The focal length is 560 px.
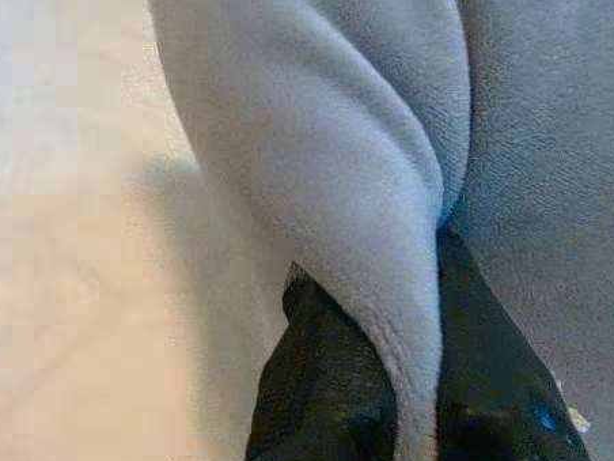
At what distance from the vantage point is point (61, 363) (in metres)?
0.293

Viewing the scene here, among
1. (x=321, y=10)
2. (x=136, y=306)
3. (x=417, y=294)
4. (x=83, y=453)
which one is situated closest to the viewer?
(x=417, y=294)

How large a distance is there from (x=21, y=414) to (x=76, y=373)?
1.14 inches

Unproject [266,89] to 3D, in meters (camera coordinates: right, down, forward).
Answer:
(-0.006, -0.021, 0.081)

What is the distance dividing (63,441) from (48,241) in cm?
12.9

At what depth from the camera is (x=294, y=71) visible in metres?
0.081

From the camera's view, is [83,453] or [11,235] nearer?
[83,453]

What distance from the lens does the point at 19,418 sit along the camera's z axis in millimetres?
273

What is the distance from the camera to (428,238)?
0.230 feet

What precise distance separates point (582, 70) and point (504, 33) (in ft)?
0.049

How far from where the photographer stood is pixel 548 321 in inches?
3.62

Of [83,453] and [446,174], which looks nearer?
[446,174]

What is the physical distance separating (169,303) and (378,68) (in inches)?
10.29

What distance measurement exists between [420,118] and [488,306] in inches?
1.28

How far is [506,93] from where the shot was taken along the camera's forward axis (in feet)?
0.290

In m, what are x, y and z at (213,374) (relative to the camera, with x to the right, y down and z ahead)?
(-0.047, 0.074, 0.293)

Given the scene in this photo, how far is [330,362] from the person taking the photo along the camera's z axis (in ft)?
0.201

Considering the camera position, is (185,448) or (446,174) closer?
(446,174)

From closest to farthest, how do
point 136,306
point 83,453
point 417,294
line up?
point 417,294 < point 83,453 < point 136,306

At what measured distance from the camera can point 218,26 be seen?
89 mm

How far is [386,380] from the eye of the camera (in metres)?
0.060

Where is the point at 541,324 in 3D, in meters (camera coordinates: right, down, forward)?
(0.040, 0.016, 0.092)

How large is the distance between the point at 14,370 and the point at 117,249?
0.087 meters
